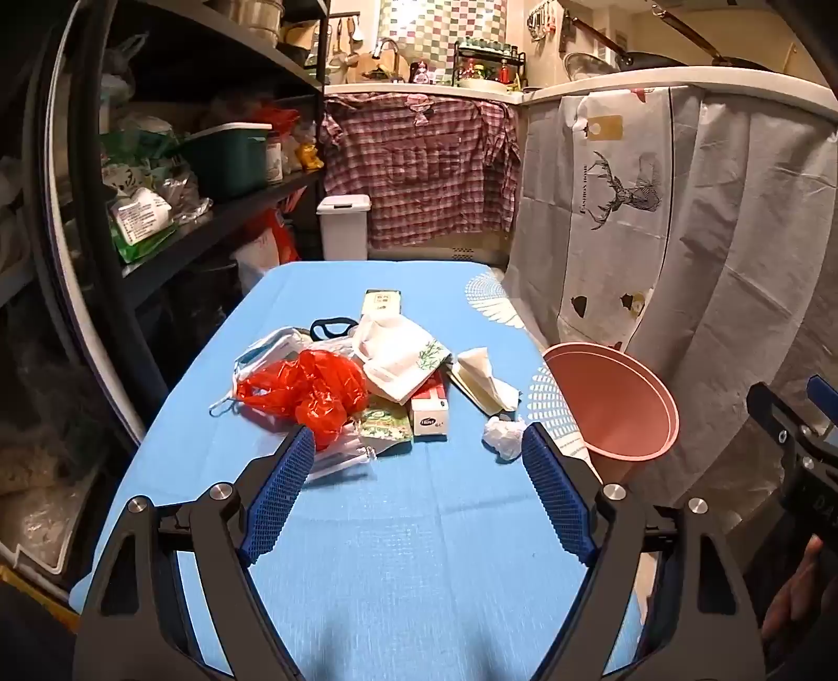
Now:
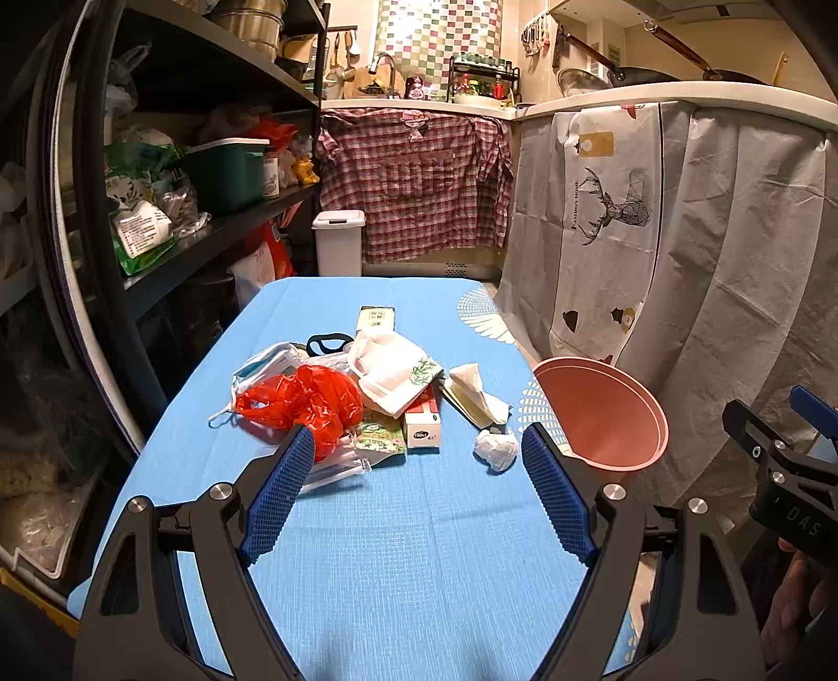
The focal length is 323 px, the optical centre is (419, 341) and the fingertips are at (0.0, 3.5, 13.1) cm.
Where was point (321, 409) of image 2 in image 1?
[324, 395]
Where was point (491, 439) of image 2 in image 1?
[501, 427]
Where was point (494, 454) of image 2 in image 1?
[503, 443]
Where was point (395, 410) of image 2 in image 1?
[401, 396]
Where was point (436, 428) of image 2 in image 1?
[443, 415]
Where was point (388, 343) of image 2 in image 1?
[394, 327]
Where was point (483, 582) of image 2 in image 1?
[491, 576]
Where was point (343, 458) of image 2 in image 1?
[347, 446]
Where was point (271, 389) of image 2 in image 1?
[273, 375]
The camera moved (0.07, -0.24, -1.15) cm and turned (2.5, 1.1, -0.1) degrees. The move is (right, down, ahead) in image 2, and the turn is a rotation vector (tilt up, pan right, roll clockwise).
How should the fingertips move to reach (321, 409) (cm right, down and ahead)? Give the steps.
In image 1: (324, 395)
Lens distortion: small
Corrected for the turn = (324, 395) rotated by (-2.5, -1.1, 0.1) degrees = (316, 410)
Disparity in x = 316 - 321 = -5 px, too small to triangulate
Depth by eye ≈ 25.6 cm
Right of the camera ≈ -8.2 cm
Down from the camera ≈ 5.7 cm
Offset = (right, down, depth) - fingertips = (-8.2, 5.7, 25.6) - (0.0, 3.5, 13.1) = (-8.2, 2.2, 12.5) cm
Between the fingers? no
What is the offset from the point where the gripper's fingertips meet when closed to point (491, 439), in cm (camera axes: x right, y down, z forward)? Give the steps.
In image 1: (501, 427)
Lens distortion: small
Corrected for the turn = (501, 427) rotated by (-2.5, -1.1, 0.1) degrees = (495, 442)
Disparity in x = 495 - 491 = 4 px, too small to triangulate
Depth by eye ≈ 29.3 cm
Right of the camera ≈ 6.8 cm
Down from the camera ≈ 9.4 cm
Offset = (right, down, depth) - fingertips = (6.8, 9.4, 29.3) - (0.0, 3.5, 13.1) = (6.8, 5.9, 16.2) cm
Between the fingers? no
